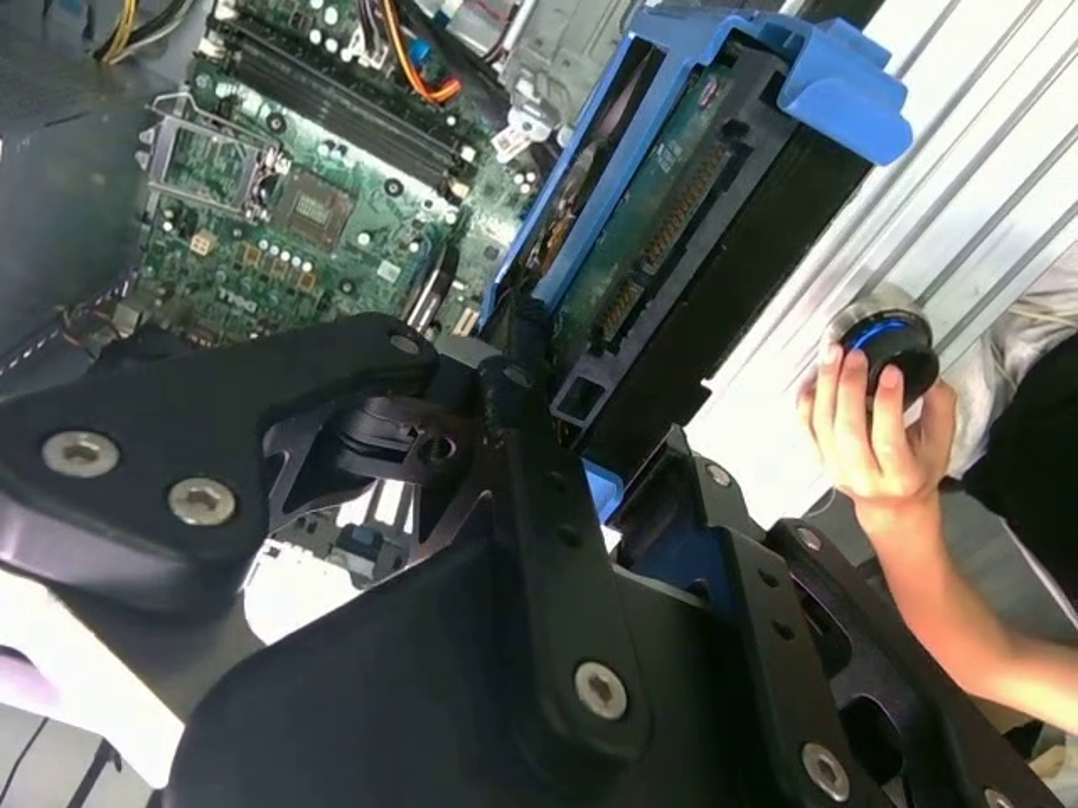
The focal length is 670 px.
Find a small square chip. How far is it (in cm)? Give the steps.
Position in the image: (312, 209)
Opposite edges: (281, 194), (344, 226)
Size in the image = √((344 - 281)² + (226 - 194)²) = 71 px
Real size ≈ 4.2 cm
Depth = focal length × real size / size in the image = 670 × 4.2 / 71 = 39.6 cm
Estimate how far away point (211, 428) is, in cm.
7.5
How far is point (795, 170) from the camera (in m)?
0.098
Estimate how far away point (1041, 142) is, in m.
0.407
